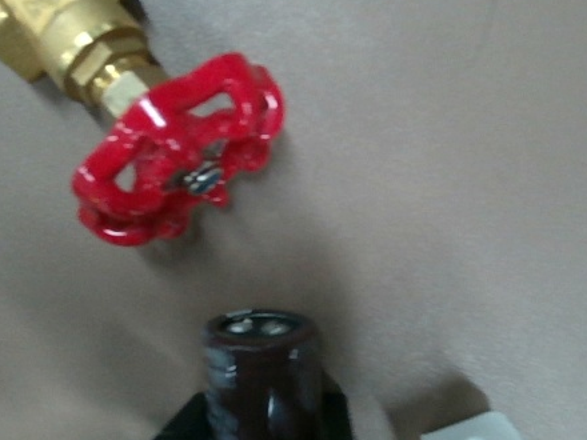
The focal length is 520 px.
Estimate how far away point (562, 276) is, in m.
0.15
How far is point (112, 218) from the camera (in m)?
0.10
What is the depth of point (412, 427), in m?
0.16
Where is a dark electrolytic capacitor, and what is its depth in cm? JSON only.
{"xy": [262, 358], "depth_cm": 12.3}
